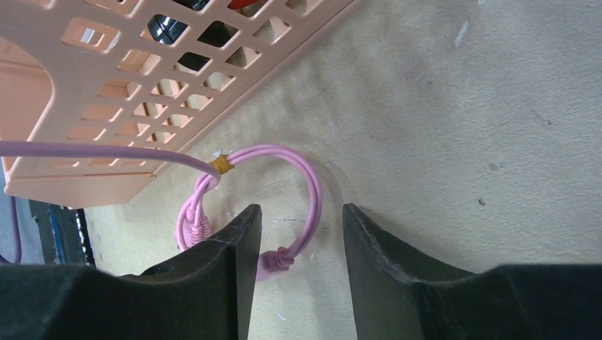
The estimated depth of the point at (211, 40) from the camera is 7 inches.
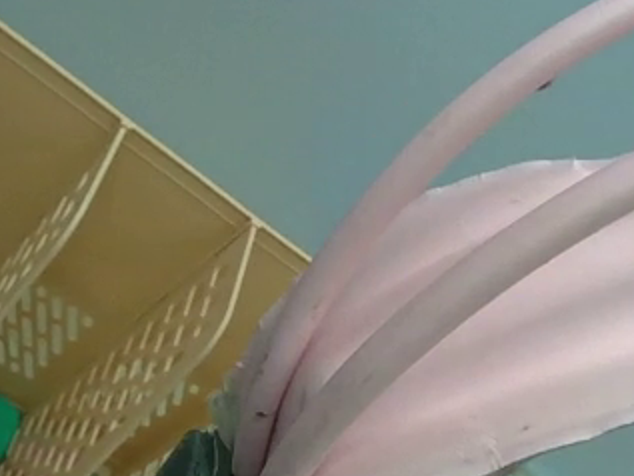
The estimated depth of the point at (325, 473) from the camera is 4 inches.
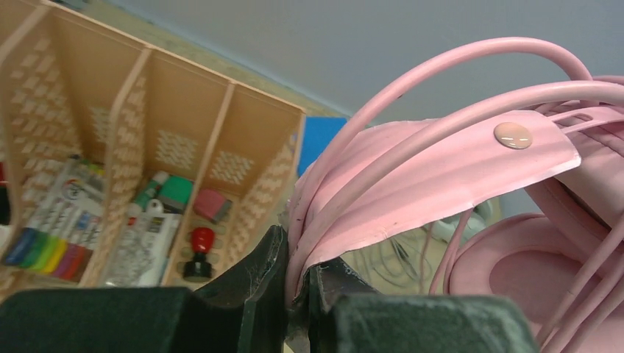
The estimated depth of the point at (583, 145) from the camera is 4 inches.
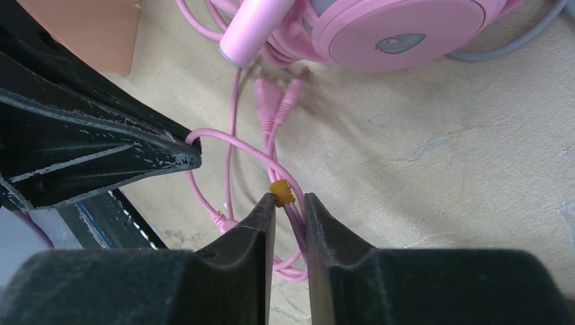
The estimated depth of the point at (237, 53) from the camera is 3 inches.
